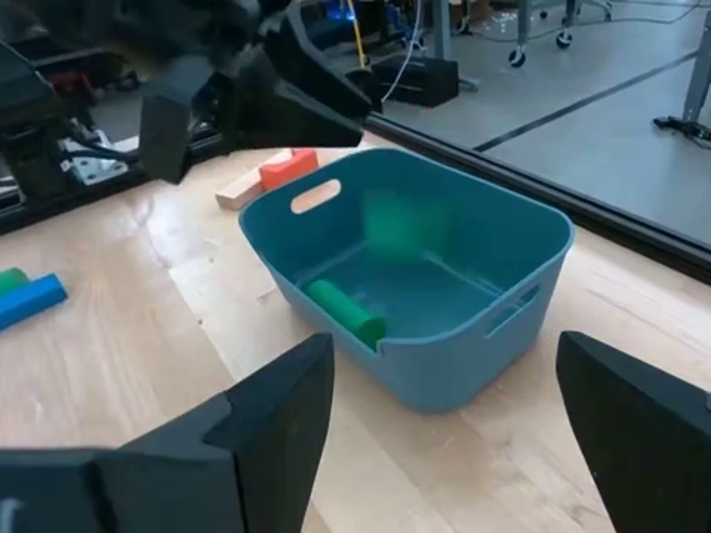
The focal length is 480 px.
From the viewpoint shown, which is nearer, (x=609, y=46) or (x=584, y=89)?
(x=584, y=89)

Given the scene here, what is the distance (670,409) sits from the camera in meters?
0.065

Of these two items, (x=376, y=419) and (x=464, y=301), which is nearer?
(x=376, y=419)

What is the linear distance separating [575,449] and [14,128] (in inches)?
23.19

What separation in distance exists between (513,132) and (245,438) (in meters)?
2.684

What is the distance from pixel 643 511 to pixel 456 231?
11.60 inches

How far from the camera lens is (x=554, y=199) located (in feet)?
1.336

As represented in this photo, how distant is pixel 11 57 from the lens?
485 mm

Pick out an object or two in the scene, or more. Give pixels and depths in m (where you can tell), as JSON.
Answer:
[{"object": "tan block", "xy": [237, 188], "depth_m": 0.514}, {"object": "green cylinder block", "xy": [347, 313]}, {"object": "red-orange block", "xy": [286, 168]}]

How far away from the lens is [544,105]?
106.37 inches

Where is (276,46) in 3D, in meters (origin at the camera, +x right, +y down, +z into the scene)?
(-0.048, -0.134, 0.296)

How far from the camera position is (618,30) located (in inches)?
146.08

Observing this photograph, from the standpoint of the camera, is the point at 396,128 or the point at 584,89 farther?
the point at 584,89

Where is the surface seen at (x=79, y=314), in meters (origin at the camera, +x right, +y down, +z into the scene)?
(-0.225, 0.039, 0.410)

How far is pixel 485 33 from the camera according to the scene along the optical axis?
3.911 m

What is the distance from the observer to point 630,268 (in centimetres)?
34.1

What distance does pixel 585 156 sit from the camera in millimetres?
2193

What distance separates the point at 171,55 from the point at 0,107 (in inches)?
13.15
